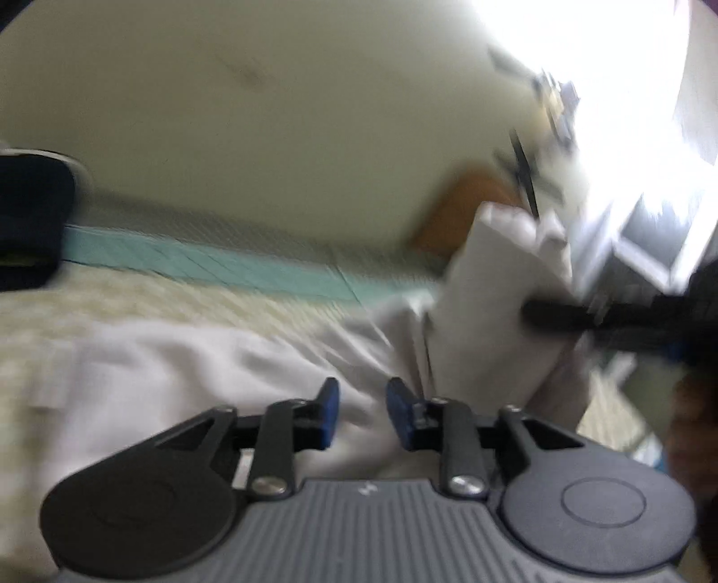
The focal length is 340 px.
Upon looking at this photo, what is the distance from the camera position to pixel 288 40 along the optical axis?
323 mm

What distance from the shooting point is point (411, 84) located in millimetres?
413

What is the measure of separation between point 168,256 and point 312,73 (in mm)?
295

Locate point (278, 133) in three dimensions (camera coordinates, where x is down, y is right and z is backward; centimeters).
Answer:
(-22.9, -12.2, -40.1)

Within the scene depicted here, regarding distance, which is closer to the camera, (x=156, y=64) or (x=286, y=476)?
(x=286, y=476)

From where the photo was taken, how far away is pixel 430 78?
16.37 inches

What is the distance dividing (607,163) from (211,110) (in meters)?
0.842

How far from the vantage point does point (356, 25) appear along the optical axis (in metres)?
0.335

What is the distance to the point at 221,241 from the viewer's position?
378 millimetres

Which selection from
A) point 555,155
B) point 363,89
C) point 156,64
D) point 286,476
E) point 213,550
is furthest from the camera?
point 555,155

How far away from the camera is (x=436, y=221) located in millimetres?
564

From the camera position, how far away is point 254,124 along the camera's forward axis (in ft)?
1.252

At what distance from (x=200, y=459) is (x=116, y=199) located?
44.2cm

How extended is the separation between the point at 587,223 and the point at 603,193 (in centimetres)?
9.4

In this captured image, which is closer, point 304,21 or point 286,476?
point 286,476

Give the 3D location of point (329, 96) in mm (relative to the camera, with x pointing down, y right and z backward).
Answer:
(-280, -53, -392)

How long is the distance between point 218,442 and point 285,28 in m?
0.458

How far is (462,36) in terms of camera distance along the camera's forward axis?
38.1cm

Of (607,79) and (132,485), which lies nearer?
(132,485)

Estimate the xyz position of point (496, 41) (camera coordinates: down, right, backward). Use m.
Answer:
(-0.434, 0.213, -0.397)

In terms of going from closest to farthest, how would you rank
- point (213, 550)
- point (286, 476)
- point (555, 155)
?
point (213, 550) < point (286, 476) < point (555, 155)

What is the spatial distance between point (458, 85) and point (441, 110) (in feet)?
0.182

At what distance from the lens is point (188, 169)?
1.248 feet
